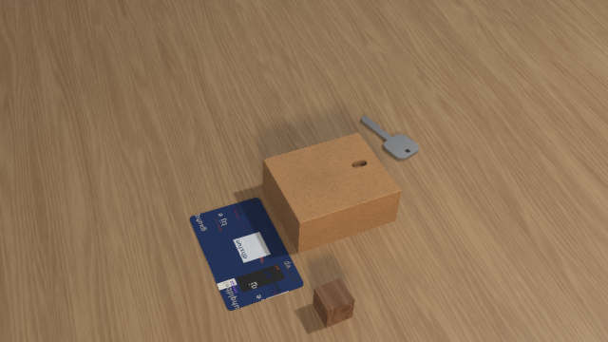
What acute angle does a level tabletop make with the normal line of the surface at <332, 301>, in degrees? 90
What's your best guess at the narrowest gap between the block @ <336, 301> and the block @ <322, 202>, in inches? 1.6
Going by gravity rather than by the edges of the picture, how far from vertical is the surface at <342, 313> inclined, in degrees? 0
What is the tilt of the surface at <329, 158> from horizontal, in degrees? 0
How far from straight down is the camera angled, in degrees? 45
